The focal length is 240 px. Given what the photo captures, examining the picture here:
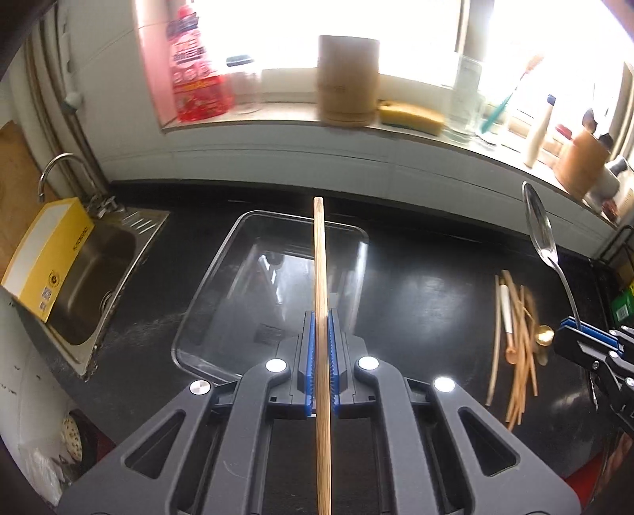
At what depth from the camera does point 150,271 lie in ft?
1.21

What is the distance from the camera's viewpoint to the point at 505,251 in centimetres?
39.8

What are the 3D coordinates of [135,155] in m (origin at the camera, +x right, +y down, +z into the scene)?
(-0.440, -0.247, 0.426)

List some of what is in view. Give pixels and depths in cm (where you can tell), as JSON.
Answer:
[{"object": "red bottle", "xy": [196, 63], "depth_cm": 27.3}, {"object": "clear plastic tray", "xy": [222, 269]}, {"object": "wooden chopstick", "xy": [320, 254], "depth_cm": 14.9}, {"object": "wooden holder", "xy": [347, 79], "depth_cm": 25.6}, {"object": "yellow sponge", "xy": [412, 115], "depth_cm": 29.8}, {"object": "tap", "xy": [101, 204]}]

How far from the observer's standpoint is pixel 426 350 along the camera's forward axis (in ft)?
0.96

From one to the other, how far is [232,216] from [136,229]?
23.7cm

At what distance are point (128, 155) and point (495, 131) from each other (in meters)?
0.78

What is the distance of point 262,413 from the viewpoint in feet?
0.19

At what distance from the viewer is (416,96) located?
309 millimetres

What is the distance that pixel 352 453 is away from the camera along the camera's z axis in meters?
0.22

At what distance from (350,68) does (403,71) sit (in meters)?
0.13

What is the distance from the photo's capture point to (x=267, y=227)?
1.286 feet

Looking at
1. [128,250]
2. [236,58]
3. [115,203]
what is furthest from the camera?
[115,203]

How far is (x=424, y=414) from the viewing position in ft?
0.21

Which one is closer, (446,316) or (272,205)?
(446,316)

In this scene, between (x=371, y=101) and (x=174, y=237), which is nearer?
(x=371, y=101)

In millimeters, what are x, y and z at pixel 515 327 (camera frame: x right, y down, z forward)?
(331, 118, 296)

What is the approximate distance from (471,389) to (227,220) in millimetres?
501
